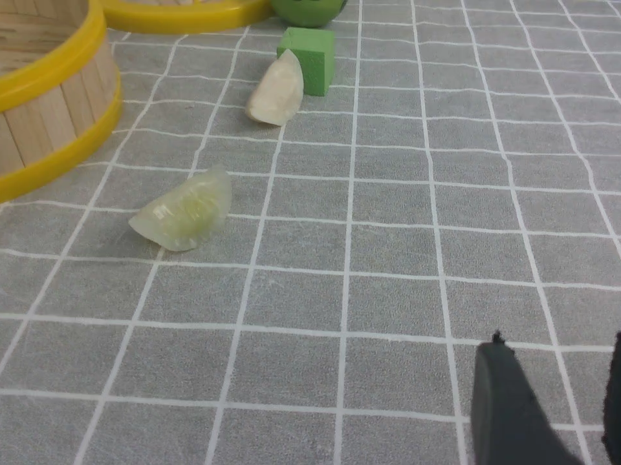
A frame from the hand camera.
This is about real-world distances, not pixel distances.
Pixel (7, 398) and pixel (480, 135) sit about 320 millimeters from each other.
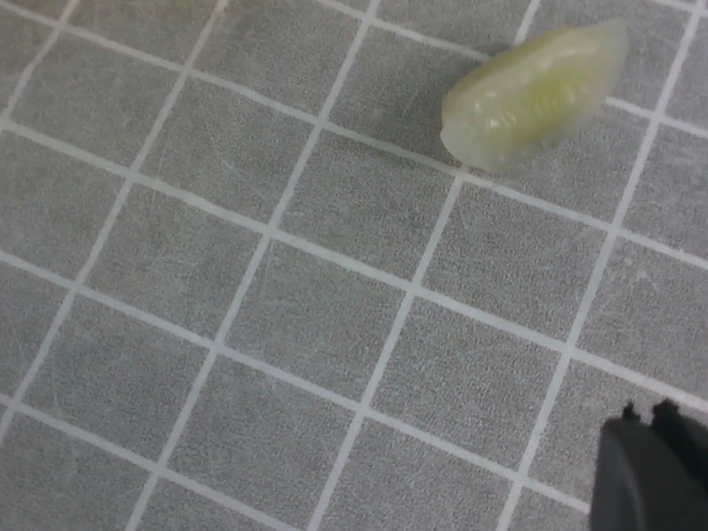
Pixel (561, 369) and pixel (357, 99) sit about 108 millimeters from each other.
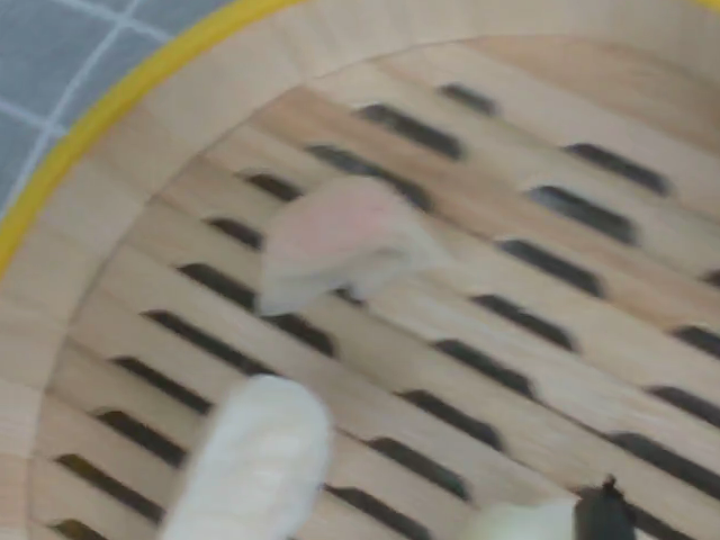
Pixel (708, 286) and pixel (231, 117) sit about 121 millimeters from each other.
